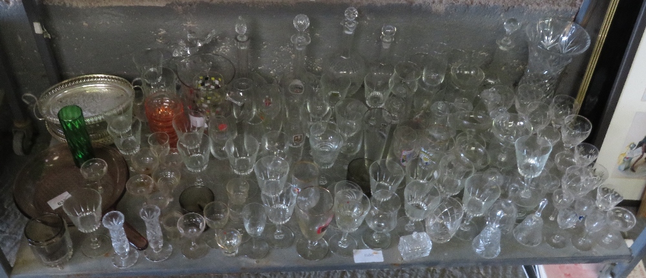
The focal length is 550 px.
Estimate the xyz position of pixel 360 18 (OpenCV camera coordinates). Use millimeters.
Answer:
(116, -375, 1699)

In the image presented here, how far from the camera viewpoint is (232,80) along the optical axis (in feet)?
5.60

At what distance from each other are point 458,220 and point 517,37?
0.74m

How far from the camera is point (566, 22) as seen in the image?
5.65ft

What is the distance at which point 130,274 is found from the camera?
1343 millimetres

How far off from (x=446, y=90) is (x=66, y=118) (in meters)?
1.16

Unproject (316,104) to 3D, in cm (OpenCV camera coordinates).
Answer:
(-2, -10, 165)

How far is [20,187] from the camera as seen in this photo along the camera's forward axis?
1474mm

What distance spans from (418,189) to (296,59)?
58 centimetres

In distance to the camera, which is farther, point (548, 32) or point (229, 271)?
point (548, 32)

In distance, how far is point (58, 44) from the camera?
1686mm

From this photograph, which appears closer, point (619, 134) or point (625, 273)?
point (625, 273)

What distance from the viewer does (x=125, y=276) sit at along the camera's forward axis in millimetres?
1332

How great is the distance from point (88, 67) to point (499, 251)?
1.37 m

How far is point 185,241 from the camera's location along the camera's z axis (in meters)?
1.39

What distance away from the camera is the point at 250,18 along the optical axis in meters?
1.67

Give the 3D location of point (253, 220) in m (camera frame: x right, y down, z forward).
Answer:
(-0.18, 0.21, 1.40)

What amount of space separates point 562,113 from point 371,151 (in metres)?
0.65

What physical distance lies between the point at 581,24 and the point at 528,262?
0.80 meters

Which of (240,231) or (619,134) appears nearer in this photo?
(240,231)

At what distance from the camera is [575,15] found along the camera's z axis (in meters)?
1.75
